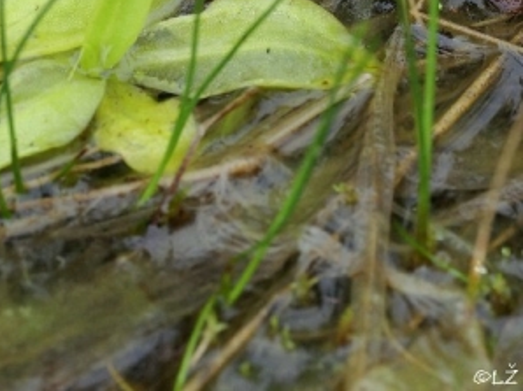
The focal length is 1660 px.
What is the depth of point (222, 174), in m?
0.204
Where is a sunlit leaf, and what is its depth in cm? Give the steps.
Position in the image: (262, 53)
Edge pixels: (127, 55), (357, 41)
Size in pixels = √((357 − 127)² + (55 − 41)²) = 230 px
True size ≈ 3.0 cm
Distance from the camera = focal length × true size ÷ size in pixels = 1660 × 3.0 ÷ 230 = 21.7 cm
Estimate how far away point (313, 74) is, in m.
0.214
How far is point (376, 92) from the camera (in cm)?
21.4
